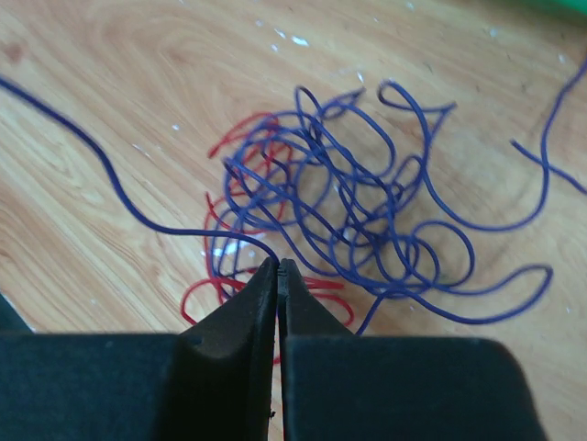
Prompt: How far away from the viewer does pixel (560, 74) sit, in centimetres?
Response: Approx. 15.9 centimetres

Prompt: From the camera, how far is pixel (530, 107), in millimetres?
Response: Approx. 161 millimetres

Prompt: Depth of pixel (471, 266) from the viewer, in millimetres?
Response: Approx. 158 millimetres

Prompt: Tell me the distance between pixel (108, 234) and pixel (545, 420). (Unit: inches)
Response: Approx. 8.5 inches

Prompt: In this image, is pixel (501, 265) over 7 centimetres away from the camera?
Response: Yes

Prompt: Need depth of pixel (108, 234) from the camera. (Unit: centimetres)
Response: Approx. 21.4 centimetres

